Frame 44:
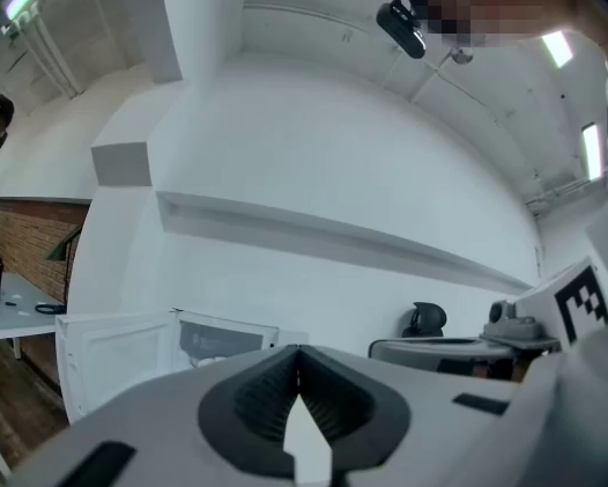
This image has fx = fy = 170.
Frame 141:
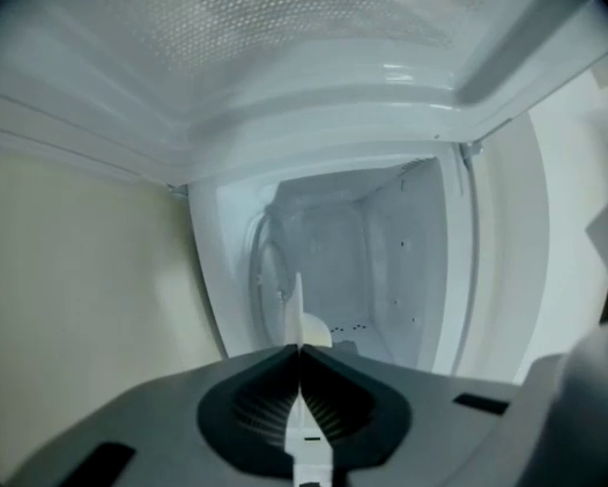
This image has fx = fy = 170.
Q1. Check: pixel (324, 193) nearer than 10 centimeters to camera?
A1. no

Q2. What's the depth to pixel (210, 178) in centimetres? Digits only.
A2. 12

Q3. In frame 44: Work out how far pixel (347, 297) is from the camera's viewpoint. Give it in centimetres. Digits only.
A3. 87

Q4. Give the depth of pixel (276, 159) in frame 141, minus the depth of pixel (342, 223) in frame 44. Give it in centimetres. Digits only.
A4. -70

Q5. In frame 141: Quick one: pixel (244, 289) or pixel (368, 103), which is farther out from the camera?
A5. pixel (244, 289)

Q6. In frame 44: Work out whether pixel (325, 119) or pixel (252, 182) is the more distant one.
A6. pixel (325, 119)

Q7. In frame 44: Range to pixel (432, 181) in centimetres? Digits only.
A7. 97

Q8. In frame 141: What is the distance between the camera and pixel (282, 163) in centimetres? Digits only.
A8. 11

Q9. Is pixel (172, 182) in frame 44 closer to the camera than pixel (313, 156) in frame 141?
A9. no

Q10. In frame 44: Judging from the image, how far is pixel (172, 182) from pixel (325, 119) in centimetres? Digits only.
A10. 87

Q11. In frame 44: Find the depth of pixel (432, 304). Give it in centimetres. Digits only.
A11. 88

